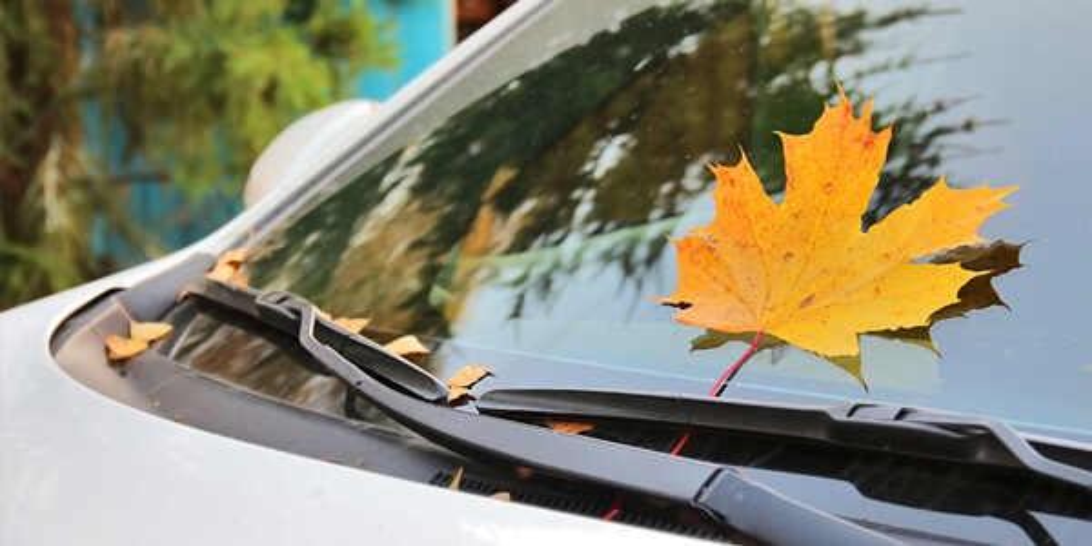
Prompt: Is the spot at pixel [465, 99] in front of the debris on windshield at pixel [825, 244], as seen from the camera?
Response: no

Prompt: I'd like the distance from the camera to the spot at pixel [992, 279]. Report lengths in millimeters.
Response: approximately 805mm

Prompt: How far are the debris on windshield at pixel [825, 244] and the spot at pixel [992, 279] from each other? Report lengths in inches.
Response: approximately 2.6in

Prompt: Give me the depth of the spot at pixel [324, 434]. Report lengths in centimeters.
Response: approximately 82.9cm

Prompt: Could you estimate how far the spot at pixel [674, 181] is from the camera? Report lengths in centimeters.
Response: approximately 94.2cm

